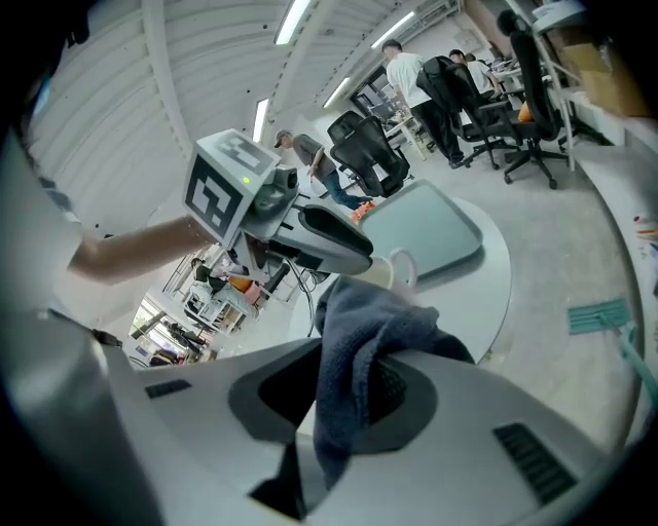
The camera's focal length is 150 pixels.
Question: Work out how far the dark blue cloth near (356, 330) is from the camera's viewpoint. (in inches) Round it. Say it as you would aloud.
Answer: Three inches

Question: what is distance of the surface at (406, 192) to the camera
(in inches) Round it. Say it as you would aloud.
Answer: Sixteen inches

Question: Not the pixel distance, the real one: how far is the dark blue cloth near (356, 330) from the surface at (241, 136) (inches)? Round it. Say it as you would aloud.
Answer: Eight inches

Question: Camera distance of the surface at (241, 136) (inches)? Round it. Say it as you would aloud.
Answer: Five inches

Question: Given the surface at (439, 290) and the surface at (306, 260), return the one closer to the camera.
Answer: The surface at (306, 260)

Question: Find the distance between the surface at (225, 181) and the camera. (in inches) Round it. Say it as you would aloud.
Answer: Four inches

